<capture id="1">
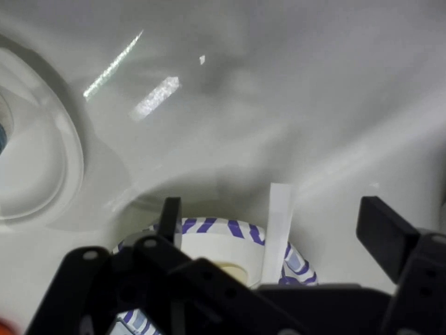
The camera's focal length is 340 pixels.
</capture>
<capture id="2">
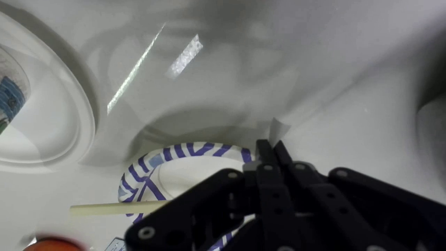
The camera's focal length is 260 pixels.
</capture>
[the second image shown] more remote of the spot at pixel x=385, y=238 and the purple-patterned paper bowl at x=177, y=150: purple-patterned paper bowl at x=177, y=150
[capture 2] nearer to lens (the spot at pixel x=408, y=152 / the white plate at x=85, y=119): white plate at x=85, y=119
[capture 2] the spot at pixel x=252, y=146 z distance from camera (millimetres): 221
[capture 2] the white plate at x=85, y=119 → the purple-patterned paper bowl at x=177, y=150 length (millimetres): 74
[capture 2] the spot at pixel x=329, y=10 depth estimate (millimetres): 149
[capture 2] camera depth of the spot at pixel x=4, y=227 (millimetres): 315
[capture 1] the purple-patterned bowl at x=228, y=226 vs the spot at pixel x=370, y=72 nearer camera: spot at pixel x=370, y=72
